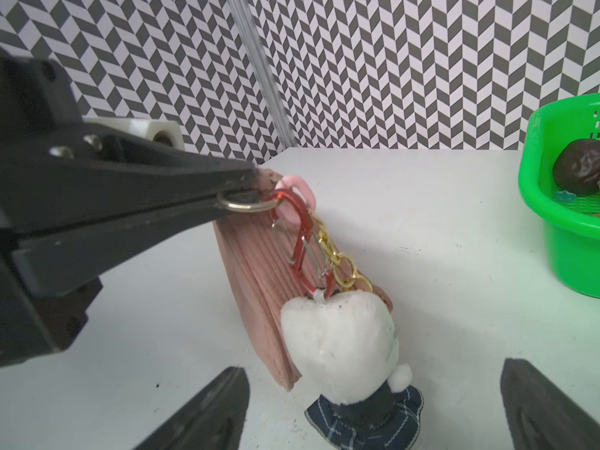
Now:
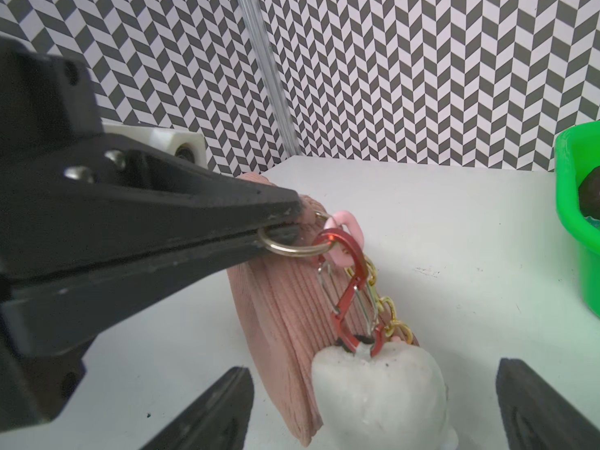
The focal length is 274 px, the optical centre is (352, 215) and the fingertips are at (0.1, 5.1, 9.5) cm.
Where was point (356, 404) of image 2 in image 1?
[314, 338]
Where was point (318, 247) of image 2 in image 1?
[267, 203]
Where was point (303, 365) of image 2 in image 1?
[274, 314]
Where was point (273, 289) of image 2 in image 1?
[242, 250]
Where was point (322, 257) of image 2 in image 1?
[275, 215]
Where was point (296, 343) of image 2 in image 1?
[266, 295]
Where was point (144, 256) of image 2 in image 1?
[121, 216]
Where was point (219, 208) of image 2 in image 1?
[180, 175]
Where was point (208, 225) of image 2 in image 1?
[173, 190]
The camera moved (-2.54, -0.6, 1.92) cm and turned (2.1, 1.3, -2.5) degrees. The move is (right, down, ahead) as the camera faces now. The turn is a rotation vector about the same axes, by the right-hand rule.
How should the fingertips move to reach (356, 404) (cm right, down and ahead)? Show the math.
Match in image 1: (314, 338)
Lens distortion: small
With the camera's turn undone = (314, 338) rotated by (-2.1, -1.3, 2.5) degrees = (301, 349)
Disparity in x = 301 − 356 = -55 px
Pixels from centre = 301 − 352 = -51 px
Depth = (focal length × move right − pixels from centre × move ahead) / disparity = (274 × (-2.54) − (-51) × 1.92) / (-55) = (-695.96 − (-97.92)) / (-55) = -598.04 / (-55) = 10.9 cm
Right of the camera ≈ 0.1 cm
Down from the camera ≈ 7.0 cm
From the fingertips = (right, down, depth) − fingertips = (0.1, 7.0, 10.9) − (0.1, 5.1, 9.5) = (0.0, 1.9, 1.4) cm
Between the fingers? no
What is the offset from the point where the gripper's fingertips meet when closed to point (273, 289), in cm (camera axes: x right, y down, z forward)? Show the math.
Match in image 1: (242, 250)
Lens distortion: small
With the camera's turn undone = (242, 250) rotated by (-2.1, -1.3, 2.5) degrees = (232, 256)
Disparity in x = 232 − 273 = -41 px
Pixels from centre = 232 − 352 = -120 px
Depth = (focal length × move right − pixels from centre × move ahead) / disparity = (274 × (-2.54) − (-120) × 1.92) / (-41) = (-695.96 − (-230.4)) / (-41) = -465.56 / (-41) = 11.4 cm
Right of the camera ≈ -3.3 cm
Down from the camera ≈ 2.9 cm
From the fingertips = (right, down, depth) − fingertips = (-3.3, 2.9, 11.4) − (0.1, 5.1, 9.5) = (-3.4, -2.2, 1.9) cm
Between the fingers? no
